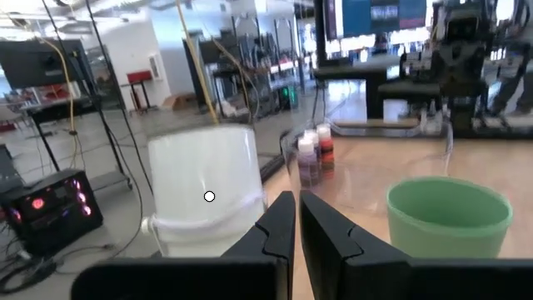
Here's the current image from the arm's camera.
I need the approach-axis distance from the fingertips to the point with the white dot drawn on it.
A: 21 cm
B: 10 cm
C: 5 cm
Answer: B
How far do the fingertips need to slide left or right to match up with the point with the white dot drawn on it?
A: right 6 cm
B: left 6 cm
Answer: B
